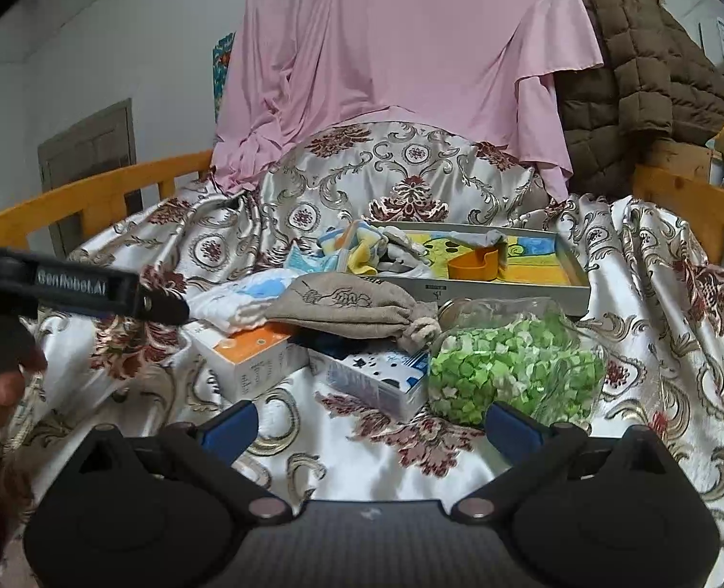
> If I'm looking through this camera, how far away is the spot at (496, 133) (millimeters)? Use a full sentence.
The spot at (496, 133) has a depth from the camera of 951mm.
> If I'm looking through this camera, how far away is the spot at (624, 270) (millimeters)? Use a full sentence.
The spot at (624, 270) has a depth from the camera of 384mm.
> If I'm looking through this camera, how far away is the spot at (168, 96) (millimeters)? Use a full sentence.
The spot at (168, 96) has a depth from the camera of 1192mm.
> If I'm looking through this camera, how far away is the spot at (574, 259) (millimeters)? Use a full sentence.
The spot at (574, 259) has a depth from the camera of 429mm.
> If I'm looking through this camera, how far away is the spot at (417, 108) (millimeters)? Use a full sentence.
The spot at (417, 108) has a depth from the camera of 990mm.
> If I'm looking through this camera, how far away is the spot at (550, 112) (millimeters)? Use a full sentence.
The spot at (550, 112) has a depth from the camera of 690mm.
